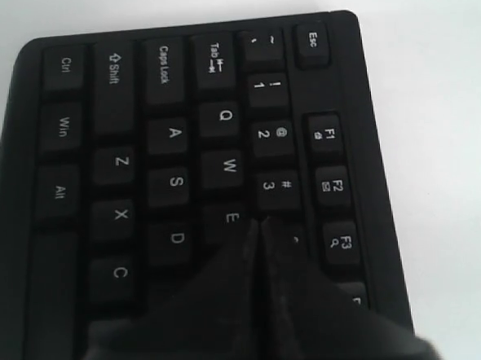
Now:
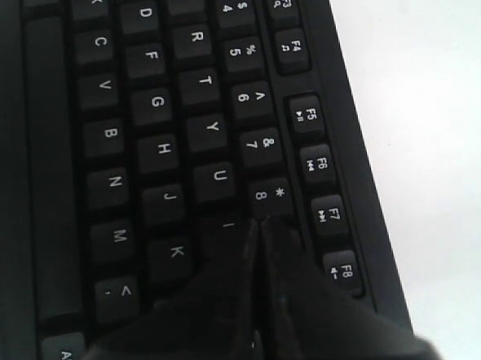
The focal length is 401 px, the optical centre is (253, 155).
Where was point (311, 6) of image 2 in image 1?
[375, 246]
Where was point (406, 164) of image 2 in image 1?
out of view
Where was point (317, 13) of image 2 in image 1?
[382, 255]
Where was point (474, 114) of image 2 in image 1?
out of view
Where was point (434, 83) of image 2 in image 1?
out of view
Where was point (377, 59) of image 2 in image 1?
[446, 292]
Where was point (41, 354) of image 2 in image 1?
out of view
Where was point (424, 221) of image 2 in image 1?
out of view
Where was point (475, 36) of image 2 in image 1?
out of view
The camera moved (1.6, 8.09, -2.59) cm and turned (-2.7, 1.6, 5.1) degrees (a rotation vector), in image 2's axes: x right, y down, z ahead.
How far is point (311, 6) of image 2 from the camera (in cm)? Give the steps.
In image 1: (375, 246)
Lens distortion: small
Without the rotation = (375, 246) rotated by (2.7, -1.6, -5.1) degrees = (368, 215)
Parallax in y = 215 - 6 = 209 px
Pixels from centre = 215 - 155 = 60 px
Depth = (focal length * move down - pixels from centre * move ahead) / parallax = (401 * 8.09 - 60 * (-2.59)) / 209 = (3244.09 - (-155.4)) / 209 = 3399.49 / 209 = 16.3 cm
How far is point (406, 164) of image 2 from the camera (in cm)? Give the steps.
In image 1: out of view, so can't triangulate
Depth: about 17.2 cm
